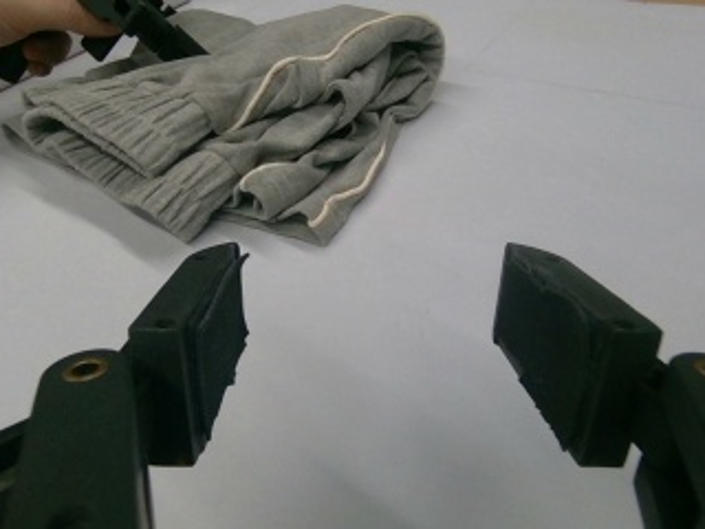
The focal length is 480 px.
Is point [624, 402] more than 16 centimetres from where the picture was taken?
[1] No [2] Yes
1
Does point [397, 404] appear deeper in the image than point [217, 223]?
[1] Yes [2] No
2
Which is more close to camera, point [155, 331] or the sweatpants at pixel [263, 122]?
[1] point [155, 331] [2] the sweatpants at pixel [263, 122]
1
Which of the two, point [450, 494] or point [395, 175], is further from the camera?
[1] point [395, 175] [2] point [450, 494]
1
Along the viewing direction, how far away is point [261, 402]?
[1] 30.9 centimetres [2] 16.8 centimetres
2
